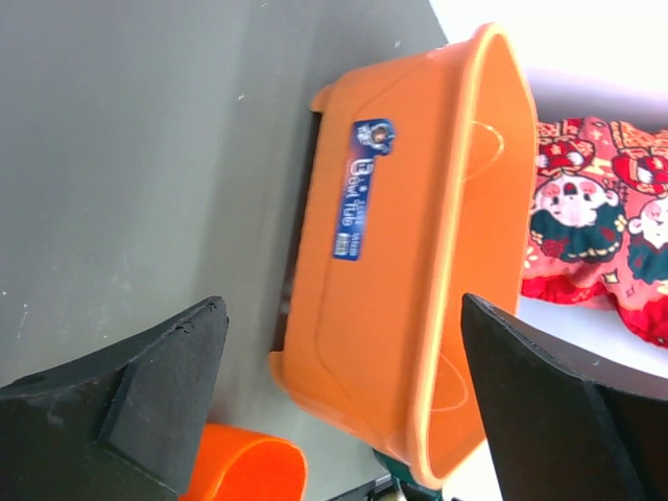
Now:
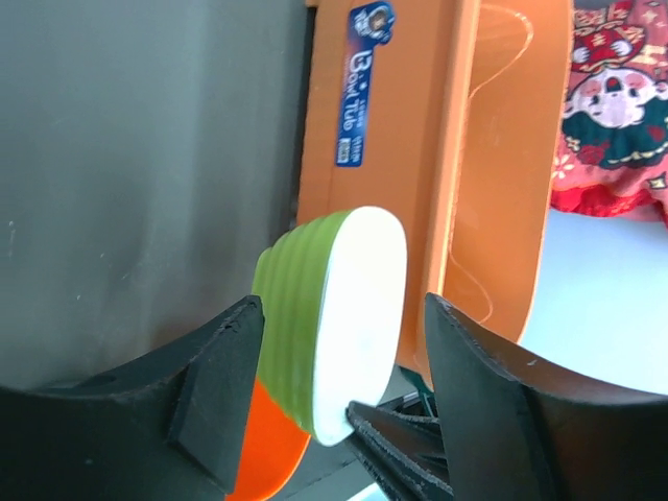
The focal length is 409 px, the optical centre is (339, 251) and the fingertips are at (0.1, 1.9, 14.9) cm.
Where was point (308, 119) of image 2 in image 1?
[308, 210]
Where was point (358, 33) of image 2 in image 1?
[360, 143]
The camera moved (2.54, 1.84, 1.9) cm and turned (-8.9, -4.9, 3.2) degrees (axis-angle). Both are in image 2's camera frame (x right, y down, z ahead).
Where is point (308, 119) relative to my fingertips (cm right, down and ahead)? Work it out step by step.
Same point in image 1: (308, 210)
Lens distortion: small
Without the rotation = (308, 210) rotated by (8.9, 4.9, -3.2) degrees = (339, 145)
Parallax in x = 339 - 308 = 31 px
Pixels from centre = 339 - 339 = 0 px
Depth = (focal length · move right - pixels from centre · move ahead) / parallax = (409 · 2.54 - 0 · 1.9) / 31 = (1038.86 - 0) / 31 = 1038.86 / 31 = 33.5 cm
Right of the camera = (x - centre x) · depth / focal length = (308 - 339) · 33.5 / 409 = -2.5 cm
Down from the camera = (y - centre y) · depth / focal length = (119 - 251) · 33.5 / 409 = -10.8 cm
Offset = (right, down, depth) - fingertips = (-2.5, -10.8, 33.5) - (0.1, 1.9, 14.9) = (-2.6, -12.7, 18.6) cm
Would the fingertips close on that exact spot? no
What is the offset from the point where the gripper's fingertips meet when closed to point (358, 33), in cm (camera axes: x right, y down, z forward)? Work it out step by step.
Same point in image 1: (360, 143)
Lens distortion: small
Without the rotation = (360, 143) rotated by (8.9, 4.9, -3.2) degrees = (389, 68)
Parallax in y = 68 - 33 = 35 px
Pixels from centre = 68 - 251 = -183 px
Depth = (focal length · move down - pixels from centre · move ahead) / parallax = (409 · 1.84 - (-183) · 1.9) / 35 = (752.56 - (-347.7)) / 35 = 1100.26 / 35 = 31.4 cm
Right of the camera = (x - centre x) · depth / focal length = (358 - 339) · 31.4 / 409 = 1.5 cm
Down from the camera = (y - centre y) · depth / focal length = (33 - 251) · 31.4 / 409 = -16.7 cm
Offset = (right, down, depth) - fingertips = (1.5, -16.7, 31.4) - (0.1, 1.9, 14.9) = (1.4, -18.6, 16.5) cm
Would the fingertips close on that exact spot? no
